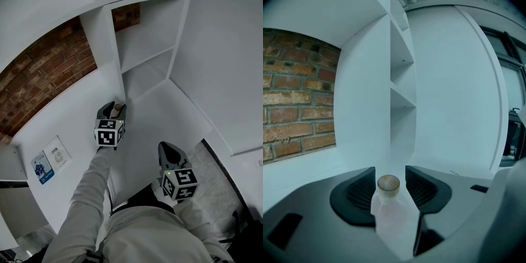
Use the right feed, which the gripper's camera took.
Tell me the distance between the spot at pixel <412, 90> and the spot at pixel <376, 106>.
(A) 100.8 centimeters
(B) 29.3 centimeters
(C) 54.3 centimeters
(B) 29.3 centimeters
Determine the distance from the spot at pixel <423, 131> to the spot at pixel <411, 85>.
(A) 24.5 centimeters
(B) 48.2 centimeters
(A) 24.5 centimeters
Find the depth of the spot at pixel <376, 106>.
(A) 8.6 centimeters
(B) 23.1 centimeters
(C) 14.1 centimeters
(C) 14.1 centimeters
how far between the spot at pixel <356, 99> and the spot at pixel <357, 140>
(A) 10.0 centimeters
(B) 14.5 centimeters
(A) 10.0 centimeters
